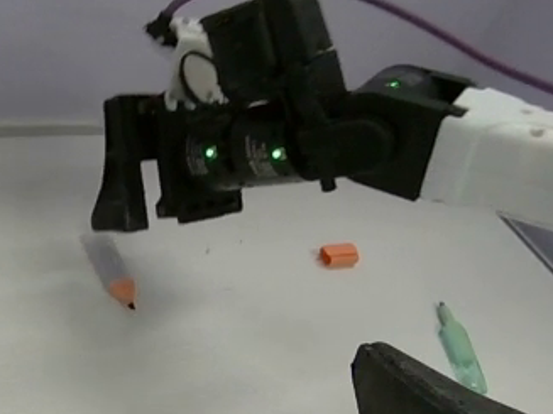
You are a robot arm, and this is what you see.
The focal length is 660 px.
The distance from the camera to the point at column 21, row 228 is 58.8 cm.
The 3D distance between the point at column 398, row 102 and the point at column 21, row 228 comes to 37.4 cm.
Depth comparison of the point at column 168, row 291 and the point at column 398, row 102: the farther is the point at column 168, row 291.
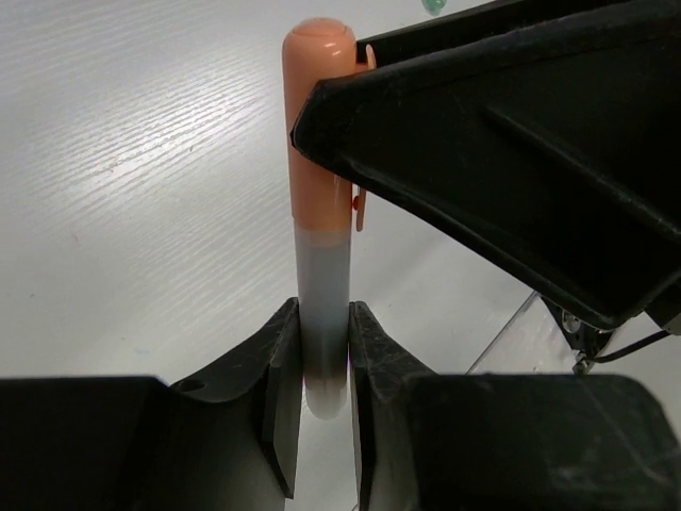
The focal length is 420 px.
The distance from the camera to the point at column 464, row 20 is 9.5 cm.
The 3D distance between the point at column 439, row 174 and the point at column 287, row 256 comes to 22.3 cm.
Depth comparison of the point at column 659, row 235 and the point at column 287, row 256: the farther is the point at column 287, row 256.
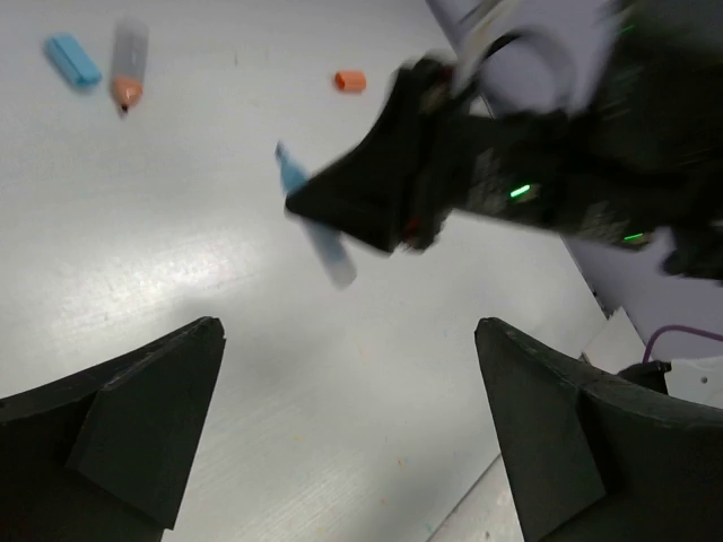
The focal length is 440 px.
The distance from the camera to the point at column 513, row 264 is 62.9 cm.
The 3D distance between the point at column 22, row 60 and the point at column 267, row 401 comes to 32.4 cm.
Depth comparison of the point at column 369, row 382 and the point at column 36, row 280: the farther is the point at column 369, row 382.
